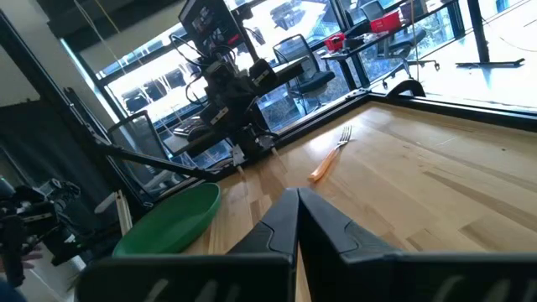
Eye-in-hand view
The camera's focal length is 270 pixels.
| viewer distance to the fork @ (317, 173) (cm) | 51.6 |
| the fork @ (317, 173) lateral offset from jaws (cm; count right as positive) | +7.2 |
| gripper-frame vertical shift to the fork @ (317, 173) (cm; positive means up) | -16.2 |
